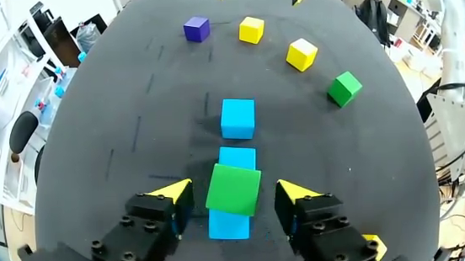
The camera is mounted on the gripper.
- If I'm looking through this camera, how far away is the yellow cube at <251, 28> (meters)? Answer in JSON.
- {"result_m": 0.240}
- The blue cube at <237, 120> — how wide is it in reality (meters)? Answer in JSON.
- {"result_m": 0.031}
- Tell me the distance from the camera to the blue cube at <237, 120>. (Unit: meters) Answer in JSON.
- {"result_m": 0.160}
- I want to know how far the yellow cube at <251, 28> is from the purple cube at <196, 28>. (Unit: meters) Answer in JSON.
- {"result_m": 0.083}
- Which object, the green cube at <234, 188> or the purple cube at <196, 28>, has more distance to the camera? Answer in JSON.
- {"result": "purple cube"}
